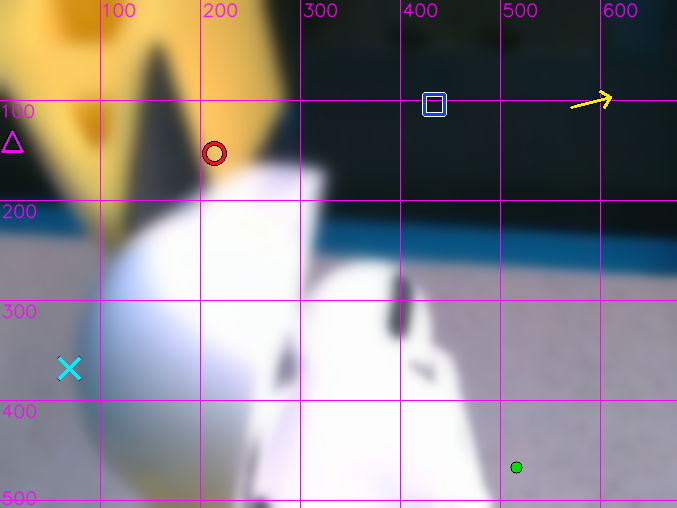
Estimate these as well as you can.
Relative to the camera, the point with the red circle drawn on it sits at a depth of 113 mm.
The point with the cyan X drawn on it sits 618 mm from the camera.
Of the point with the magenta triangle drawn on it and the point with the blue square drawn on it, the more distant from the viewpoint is the point with the magenta triangle drawn on it.
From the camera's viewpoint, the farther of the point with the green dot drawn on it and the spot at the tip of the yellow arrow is the spot at the tip of the yellow arrow.
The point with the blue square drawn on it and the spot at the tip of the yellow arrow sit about 133 mm from each other.
